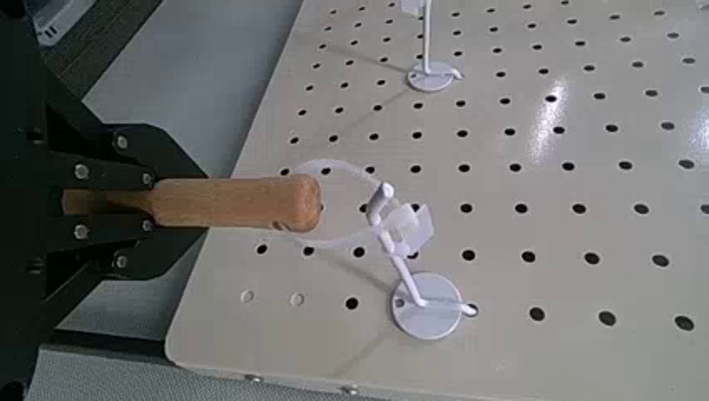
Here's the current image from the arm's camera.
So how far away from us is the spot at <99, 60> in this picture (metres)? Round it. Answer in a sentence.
From the lens, the spot at <99, 60> is about 0.43 m away.
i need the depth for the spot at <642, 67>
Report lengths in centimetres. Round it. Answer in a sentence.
In camera coordinates, the spot at <642, 67> has a depth of 24 cm.
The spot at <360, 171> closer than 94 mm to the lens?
nope
